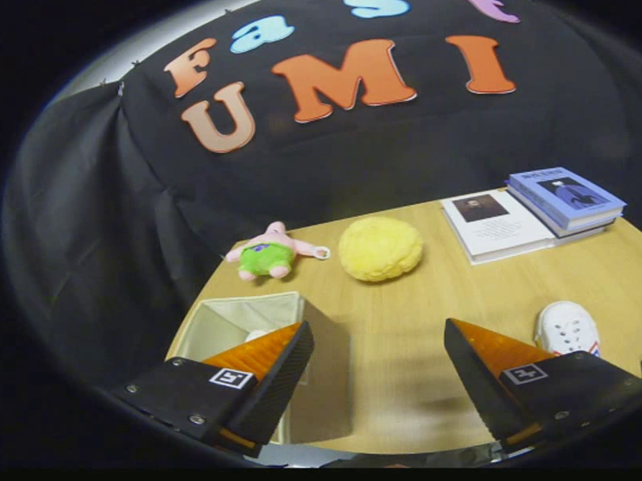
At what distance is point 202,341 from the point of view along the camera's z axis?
321mm

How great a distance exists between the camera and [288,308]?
1.038 feet

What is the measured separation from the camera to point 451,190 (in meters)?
0.74

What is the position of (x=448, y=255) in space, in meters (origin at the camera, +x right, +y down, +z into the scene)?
(0.248, 0.035, 0.462)

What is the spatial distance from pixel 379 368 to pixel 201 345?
25.3 cm

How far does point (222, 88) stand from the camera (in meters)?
0.68

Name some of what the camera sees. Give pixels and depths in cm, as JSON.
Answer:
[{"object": "bare wooden tabletop", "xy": [402, 313], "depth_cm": 38.0}]

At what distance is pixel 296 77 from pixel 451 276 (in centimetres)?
74.1

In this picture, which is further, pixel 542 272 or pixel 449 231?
pixel 449 231

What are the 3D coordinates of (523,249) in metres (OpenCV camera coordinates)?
(0.372, 0.023, 0.376)

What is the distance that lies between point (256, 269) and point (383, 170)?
0.50m

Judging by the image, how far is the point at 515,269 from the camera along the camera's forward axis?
1.178 feet

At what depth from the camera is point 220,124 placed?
0.77 m

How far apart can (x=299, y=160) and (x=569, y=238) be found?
30.83 inches

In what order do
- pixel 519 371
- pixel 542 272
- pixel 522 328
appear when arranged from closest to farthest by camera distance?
pixel 519 371
pixel 522 328
pixel 542 272

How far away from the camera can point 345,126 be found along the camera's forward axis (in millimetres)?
699

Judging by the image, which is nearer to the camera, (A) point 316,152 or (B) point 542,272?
(B) point 542,272

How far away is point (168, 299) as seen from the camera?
3.024 ft
